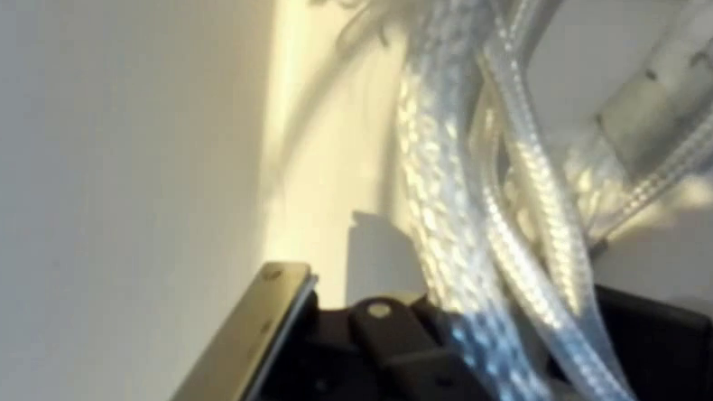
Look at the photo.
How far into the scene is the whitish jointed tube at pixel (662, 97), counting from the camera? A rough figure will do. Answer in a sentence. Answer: Judging by eye, the whitish jointed tube at pixel (662, 97) is 0.13 m from the camera.
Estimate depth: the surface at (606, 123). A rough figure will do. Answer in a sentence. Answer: From the lens, the surface at (606, 123) is about 0.14 m away.
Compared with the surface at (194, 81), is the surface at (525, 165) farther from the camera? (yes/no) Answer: No
